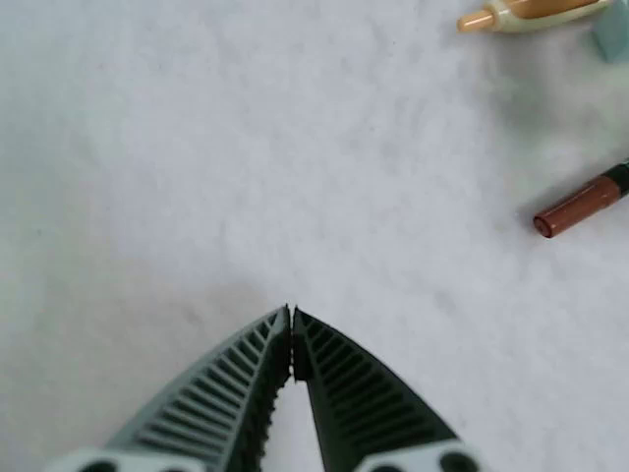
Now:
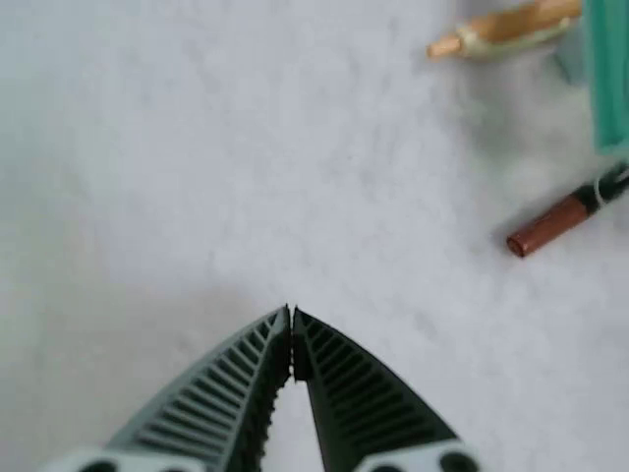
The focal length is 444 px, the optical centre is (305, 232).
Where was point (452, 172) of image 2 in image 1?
[479, 146]
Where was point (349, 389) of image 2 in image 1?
on the gripper
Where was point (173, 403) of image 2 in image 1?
on the gripper
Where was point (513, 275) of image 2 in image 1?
[539, 255]
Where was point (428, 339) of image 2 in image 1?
[447, 318]
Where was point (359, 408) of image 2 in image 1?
on the gripper
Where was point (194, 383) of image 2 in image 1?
on the gripper
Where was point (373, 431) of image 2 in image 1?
on the gripper
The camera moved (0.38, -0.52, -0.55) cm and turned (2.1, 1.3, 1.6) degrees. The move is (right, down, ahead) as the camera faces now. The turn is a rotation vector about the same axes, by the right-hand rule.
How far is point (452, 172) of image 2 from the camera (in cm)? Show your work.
Match in image 1: (479, 146)
Lens distortion: small
With the camera's turn undone = (479, 146) rotated by (-2.1, -1.3, -1.6) degrees = (464, 159)
Shift in y = 159 - 172 = -13 px
Pixels from centre = 159 - 232 = -73 px
Depth = (focal length * move down - pixels from centre * move ahead) / shift = (444 * (-0.52) - (-73) * (-0.55)) / (-13) = (-230.88 - 40.15) / (-13) = -271.03 / (-13) = 20.8 cm
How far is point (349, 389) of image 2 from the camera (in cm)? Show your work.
Match in image 1: it moves with the camera, so can't triangulate
Depth by eye ~ 9.9 cm
